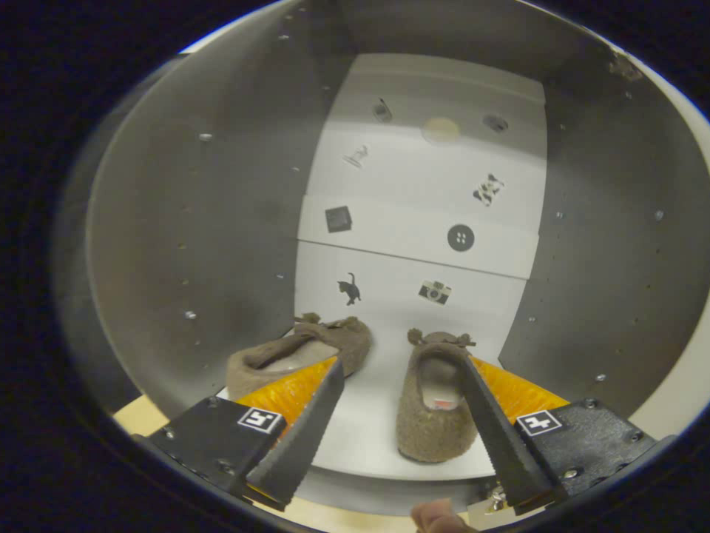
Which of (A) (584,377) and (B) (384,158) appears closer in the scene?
(A) (584,377)

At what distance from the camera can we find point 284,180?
275 mm

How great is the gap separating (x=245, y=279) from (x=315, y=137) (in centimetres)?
24.3

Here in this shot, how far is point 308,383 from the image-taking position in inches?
4.57

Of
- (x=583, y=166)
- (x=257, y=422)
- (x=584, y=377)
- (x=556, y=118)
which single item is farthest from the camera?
(x=556, y=118)

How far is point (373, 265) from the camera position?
1.078 feet

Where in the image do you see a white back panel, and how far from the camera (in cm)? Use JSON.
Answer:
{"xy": [426, 169], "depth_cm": 29.7}

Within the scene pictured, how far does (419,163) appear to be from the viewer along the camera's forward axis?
0.978 ft

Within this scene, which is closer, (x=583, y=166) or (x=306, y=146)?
(x=583, y=166)

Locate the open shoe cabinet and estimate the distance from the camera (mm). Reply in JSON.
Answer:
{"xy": [204, 244], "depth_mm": 179}

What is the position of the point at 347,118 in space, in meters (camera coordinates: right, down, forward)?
(-0.026, -0.262, 0.312)

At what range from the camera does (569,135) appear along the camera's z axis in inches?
6.88

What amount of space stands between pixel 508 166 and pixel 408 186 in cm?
15.3

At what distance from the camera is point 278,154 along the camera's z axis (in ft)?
0.798

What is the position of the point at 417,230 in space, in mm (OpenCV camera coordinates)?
(81, -55, 309)

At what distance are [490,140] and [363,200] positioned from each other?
0.711 feet

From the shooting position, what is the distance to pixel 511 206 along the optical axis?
0.273 metres

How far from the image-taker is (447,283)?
1.007 ft

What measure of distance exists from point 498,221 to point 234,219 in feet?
1.037
